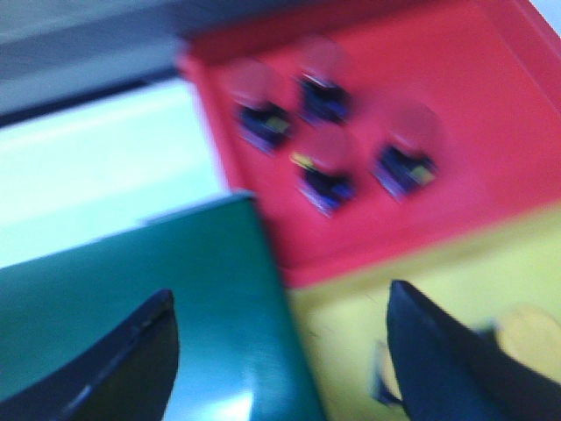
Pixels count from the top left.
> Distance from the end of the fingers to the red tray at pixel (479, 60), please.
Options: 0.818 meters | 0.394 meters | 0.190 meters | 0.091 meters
0.394 meters
